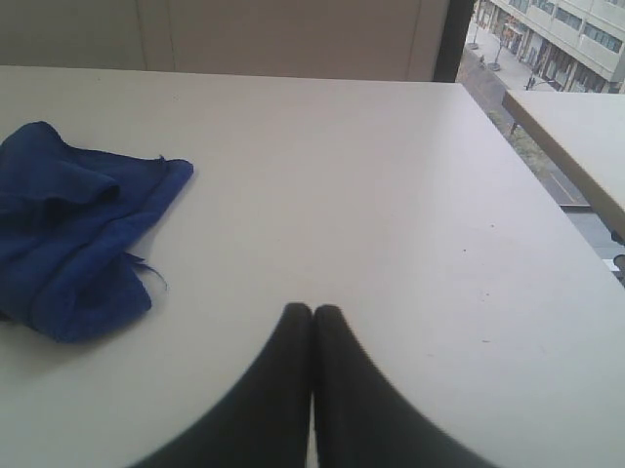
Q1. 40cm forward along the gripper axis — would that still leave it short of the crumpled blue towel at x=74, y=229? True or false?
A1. False

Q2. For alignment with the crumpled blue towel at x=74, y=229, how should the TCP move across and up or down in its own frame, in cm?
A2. Left 18.3cm and down 7.3cm

